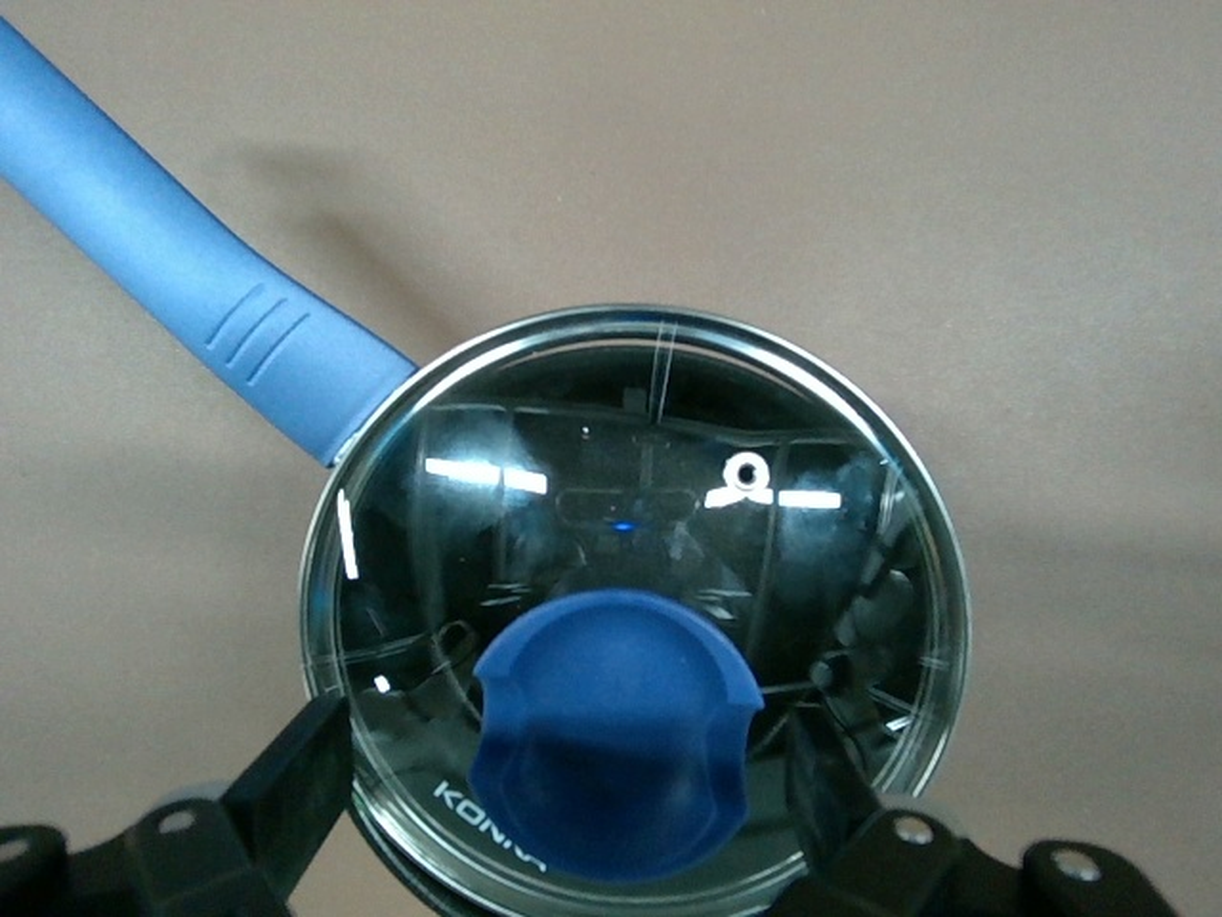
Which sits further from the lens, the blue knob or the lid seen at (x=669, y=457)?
The lid.
